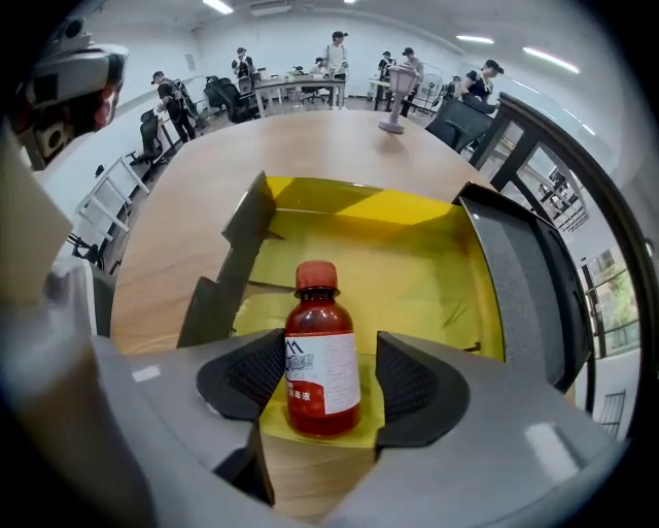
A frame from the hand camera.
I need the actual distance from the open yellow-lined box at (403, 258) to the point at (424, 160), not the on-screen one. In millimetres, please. around 280 millimetres
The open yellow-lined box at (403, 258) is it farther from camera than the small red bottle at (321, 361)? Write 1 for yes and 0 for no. 1
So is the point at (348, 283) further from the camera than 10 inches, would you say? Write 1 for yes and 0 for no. 0
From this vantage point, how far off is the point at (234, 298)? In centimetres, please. around 12.2 centimetres
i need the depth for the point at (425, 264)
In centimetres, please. around 15.0 centimetres
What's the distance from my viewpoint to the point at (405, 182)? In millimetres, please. around 226 millimetres
